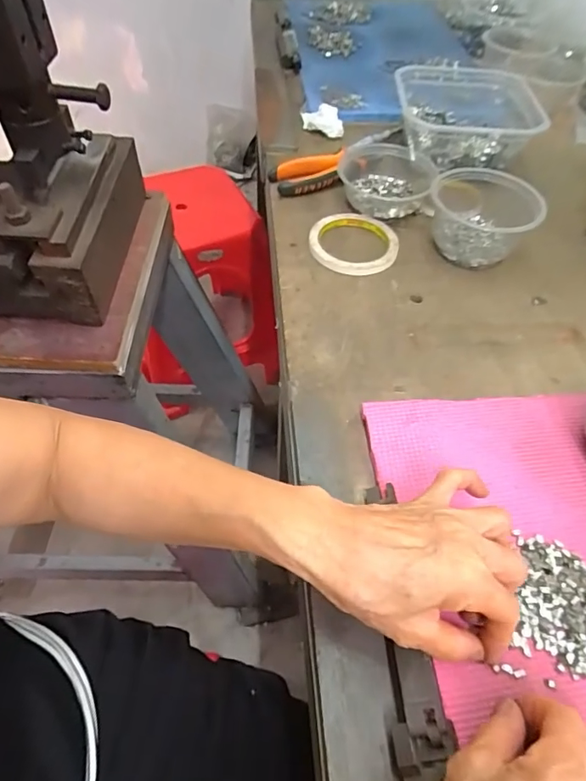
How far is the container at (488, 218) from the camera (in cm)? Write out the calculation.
Endpoints: (432, 218), (545, 218)
Actual size ≈ 12.7 cm
Size in the image = 545 - 432 = 113 px
Focal length ≈ 480 px
Depth = focal length × actual size / size in the image = 480 × 12.7 / 113 = 53.9 cm
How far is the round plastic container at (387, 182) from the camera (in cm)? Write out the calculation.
Endpoints: (337, 172), (437, 172)
Actual size ≈ 12.1 cm
Size in the image = 437 - 337 = 100 px
Depth = focal length × actual size / size in the image = 480 × 12.1 / 100 = 58.1 cm
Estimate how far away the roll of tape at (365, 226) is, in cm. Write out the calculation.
Endpoints: (308, 243), (399, 243)
Actual size ≈ 10.1 cm
Size in the image = 399 - 308 = 91 px
Depth = focal length × actual size / size in the image = 480 × 10.1 / 91 = 53.3 cm
